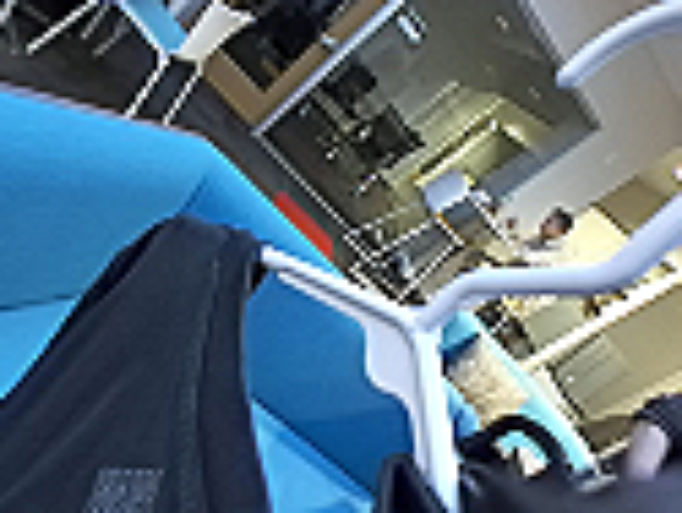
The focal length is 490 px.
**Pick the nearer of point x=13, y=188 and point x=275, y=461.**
For point x=13, y=188 versus point x=275, y=461, closer to the camera is point x=13, y=188.

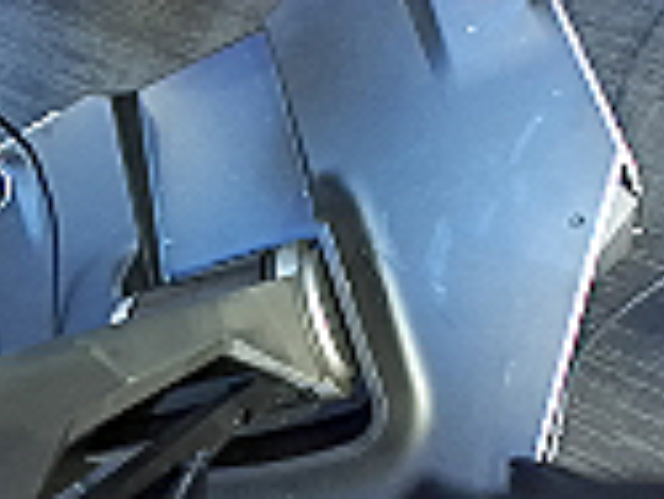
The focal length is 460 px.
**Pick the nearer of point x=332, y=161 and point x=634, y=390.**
For point x=332, y=161 versus point x=634, y=390, closer to the camera is point x=332, y=161.

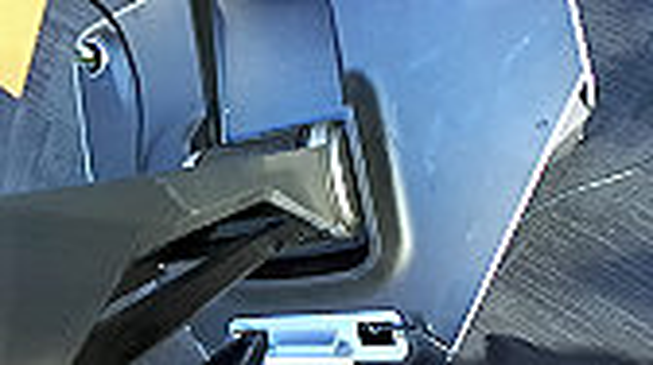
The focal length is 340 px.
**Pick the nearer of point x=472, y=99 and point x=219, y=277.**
For point x=472, y=99 versus point x=219, y=277, closer to the camera is point x=219, y=277.

